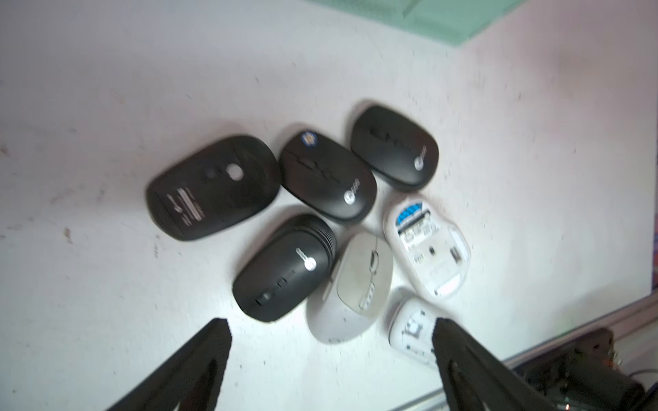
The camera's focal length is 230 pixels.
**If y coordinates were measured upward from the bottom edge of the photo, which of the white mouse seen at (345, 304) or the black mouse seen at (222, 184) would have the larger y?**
The black mouse

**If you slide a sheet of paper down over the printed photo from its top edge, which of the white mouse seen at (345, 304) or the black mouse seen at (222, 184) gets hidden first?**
The black mouse

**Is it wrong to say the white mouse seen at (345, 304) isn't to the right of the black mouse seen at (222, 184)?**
Yes

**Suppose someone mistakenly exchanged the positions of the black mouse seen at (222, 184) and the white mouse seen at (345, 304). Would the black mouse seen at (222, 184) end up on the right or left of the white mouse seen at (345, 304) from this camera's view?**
Right

